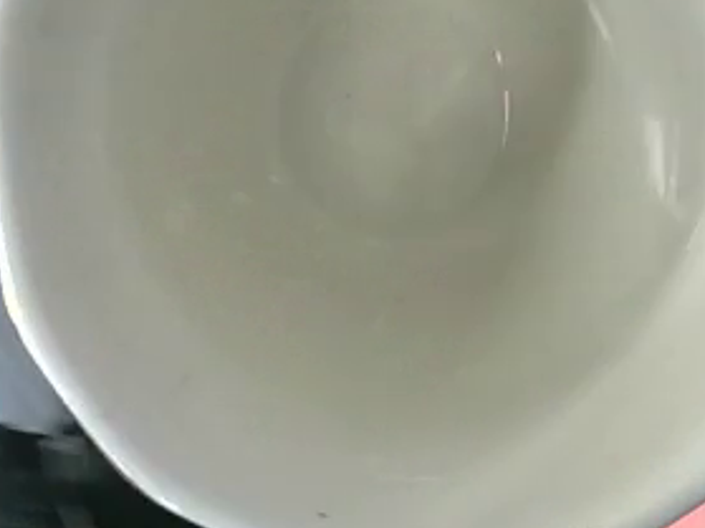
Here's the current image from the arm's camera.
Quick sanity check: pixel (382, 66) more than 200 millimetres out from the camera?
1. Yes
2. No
2
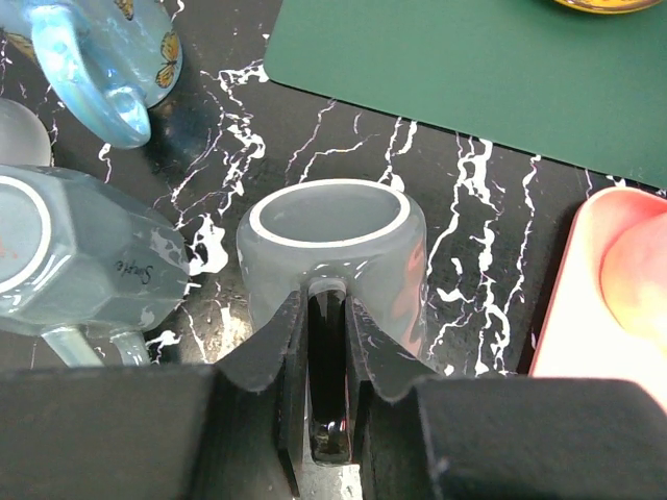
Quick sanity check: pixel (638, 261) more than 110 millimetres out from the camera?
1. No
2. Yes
2
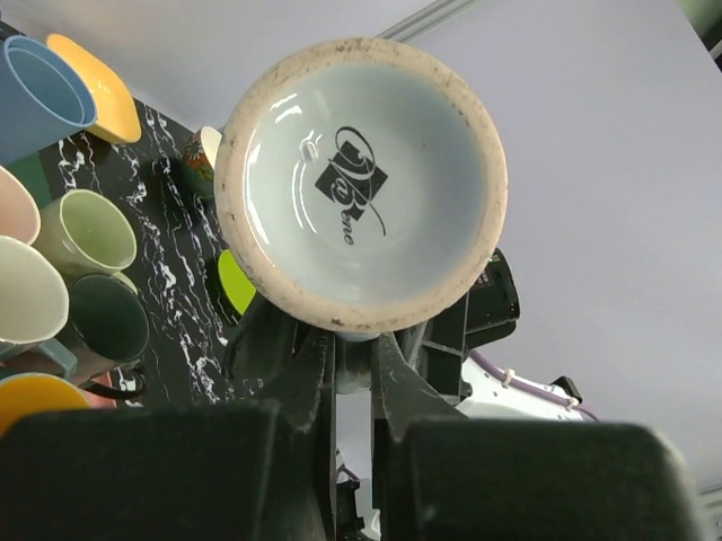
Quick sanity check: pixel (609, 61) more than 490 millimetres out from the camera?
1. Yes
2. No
1
